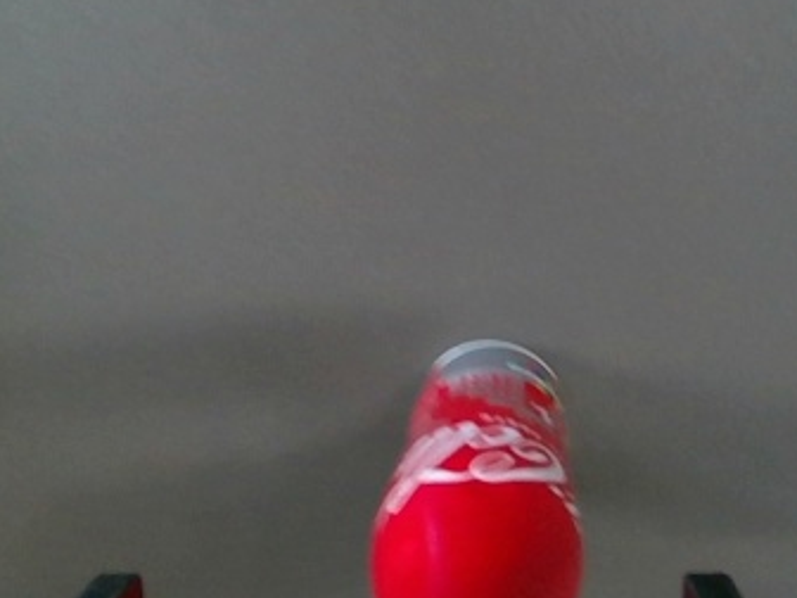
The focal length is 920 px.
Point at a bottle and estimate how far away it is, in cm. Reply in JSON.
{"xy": [475, 537], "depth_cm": 18.9}
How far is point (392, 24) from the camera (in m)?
0.301
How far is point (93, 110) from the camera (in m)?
0.312
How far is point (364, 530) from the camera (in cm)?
33.7
